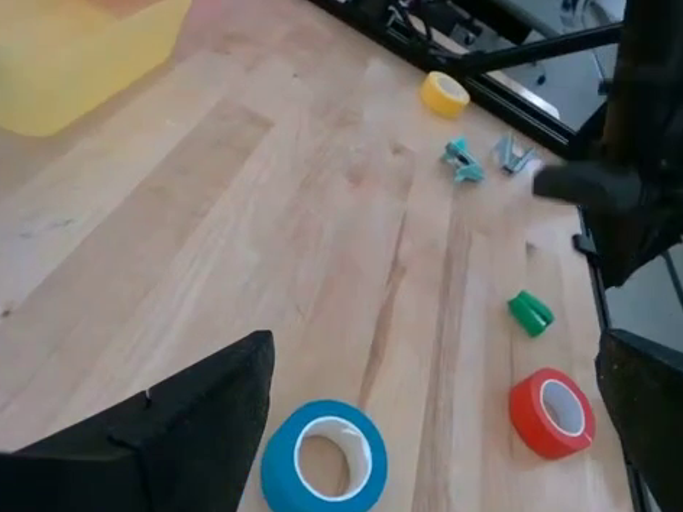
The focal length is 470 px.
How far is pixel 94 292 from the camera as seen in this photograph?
0.267 meters

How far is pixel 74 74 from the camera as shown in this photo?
11.85 inches

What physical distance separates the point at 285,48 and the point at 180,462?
51.8cm

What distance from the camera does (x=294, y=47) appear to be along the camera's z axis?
0.529 metres

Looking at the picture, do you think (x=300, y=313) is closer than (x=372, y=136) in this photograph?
Yes

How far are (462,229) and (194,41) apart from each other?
0.308m

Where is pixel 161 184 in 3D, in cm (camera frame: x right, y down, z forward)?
(-12.1, -4.9, 33.2)

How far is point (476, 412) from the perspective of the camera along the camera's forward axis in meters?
0.320

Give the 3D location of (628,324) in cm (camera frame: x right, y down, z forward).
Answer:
(143.3, 34.3, 219.2)

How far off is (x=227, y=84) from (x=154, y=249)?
20.2 cm

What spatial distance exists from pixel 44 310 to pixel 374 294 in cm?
20.1

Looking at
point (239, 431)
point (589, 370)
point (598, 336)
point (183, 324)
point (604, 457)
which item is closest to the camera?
point (239, 431)

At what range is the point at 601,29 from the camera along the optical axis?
57.0 centimetres

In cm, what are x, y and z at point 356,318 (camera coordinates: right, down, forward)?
(1.1, 4.4, 32.8)

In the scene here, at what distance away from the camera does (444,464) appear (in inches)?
11.21

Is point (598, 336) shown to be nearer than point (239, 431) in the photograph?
No

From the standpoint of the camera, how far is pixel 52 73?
0.923 feet

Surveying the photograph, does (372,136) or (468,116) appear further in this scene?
(468,116)

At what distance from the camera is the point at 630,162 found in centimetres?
26.2

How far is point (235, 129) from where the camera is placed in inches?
15.76

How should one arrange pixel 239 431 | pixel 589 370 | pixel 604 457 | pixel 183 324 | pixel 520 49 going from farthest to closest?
pixel 520 49 > pixel 589 370 > pixel 604 457 > pixel 183 324 > pixel 239 431

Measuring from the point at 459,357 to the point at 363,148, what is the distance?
0.228m
